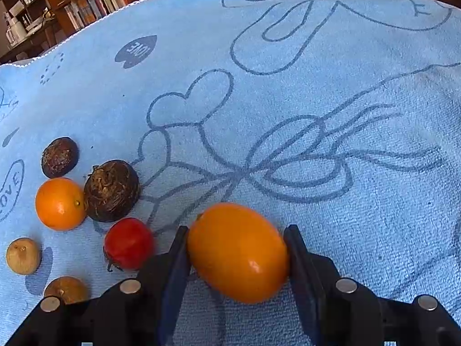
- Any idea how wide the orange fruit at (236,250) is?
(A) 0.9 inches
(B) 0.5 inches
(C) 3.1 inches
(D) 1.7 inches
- D
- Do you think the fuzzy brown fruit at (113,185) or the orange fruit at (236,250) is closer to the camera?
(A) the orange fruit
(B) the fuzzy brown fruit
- A
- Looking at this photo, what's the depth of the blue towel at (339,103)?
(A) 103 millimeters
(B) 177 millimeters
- B
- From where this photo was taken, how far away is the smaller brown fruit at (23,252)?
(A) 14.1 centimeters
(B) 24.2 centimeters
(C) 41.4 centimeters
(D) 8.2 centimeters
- A
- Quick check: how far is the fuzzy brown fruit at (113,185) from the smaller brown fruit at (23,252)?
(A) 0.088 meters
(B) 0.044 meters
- A
